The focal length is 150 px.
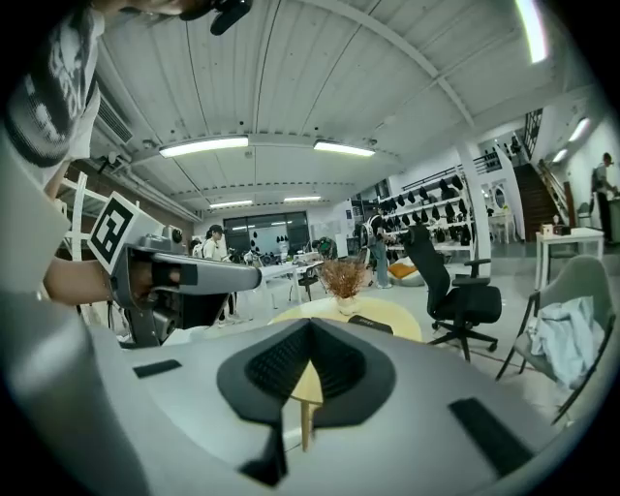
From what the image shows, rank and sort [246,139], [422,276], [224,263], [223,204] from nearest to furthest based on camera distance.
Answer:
[224,263] → [422,276] → [246,139] → [223,204]

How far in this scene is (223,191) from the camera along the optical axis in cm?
336.8

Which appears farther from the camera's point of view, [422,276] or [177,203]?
[177,203]

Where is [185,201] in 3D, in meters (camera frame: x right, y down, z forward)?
(-3.602, -1.238, 3.394)

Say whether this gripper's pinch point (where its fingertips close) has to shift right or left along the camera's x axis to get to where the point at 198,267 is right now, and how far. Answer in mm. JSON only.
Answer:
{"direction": "left", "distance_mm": 91}

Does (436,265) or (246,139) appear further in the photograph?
(246,139)

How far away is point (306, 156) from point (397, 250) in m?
2.91

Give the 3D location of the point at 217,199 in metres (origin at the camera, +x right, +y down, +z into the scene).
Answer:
(-2.748, -1.359, 3.831)

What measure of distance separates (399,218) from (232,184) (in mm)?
4104

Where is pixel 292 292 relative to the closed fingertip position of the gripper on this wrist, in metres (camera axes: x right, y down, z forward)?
(-0.364, 0.948, 2.871)

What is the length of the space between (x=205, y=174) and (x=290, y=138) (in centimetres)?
203.5

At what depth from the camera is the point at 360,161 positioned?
3.12m

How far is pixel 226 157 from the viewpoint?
2.26 metres

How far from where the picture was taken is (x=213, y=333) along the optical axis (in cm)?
162.4

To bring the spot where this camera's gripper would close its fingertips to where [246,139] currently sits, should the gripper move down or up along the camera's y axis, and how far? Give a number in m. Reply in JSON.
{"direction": "up", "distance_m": 1.391}

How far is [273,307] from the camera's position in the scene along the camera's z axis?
245.3 cm

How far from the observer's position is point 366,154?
7.555ft

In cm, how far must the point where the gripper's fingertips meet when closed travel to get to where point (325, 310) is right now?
61.4

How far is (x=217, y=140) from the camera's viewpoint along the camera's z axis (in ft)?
4.53

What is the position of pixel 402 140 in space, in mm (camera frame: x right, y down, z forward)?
(1912, -2139, 2331)

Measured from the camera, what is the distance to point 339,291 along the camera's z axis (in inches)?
22.65

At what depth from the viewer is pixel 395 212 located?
3026 millimetres

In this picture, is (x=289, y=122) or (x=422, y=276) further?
(x=289, y=122)

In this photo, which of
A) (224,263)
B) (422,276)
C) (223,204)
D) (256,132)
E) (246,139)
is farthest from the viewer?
(223,204)

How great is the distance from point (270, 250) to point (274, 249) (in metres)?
0.14

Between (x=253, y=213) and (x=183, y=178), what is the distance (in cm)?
252.3

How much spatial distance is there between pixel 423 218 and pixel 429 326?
201.7 cm
